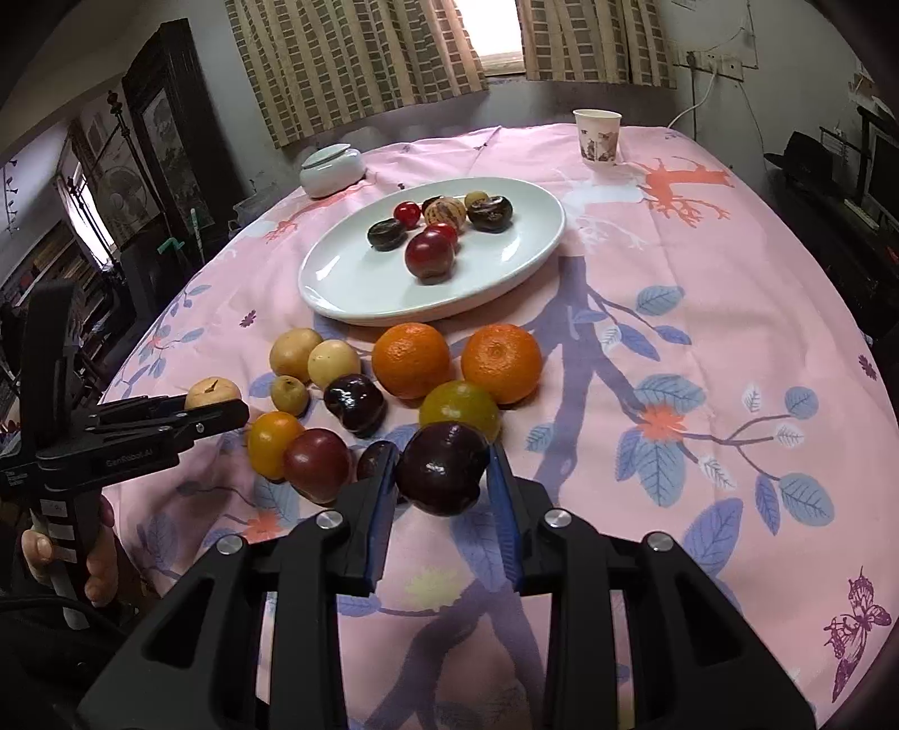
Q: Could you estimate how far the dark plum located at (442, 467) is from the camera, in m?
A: 0.108 meters
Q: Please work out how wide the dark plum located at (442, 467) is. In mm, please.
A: 28 millimeters
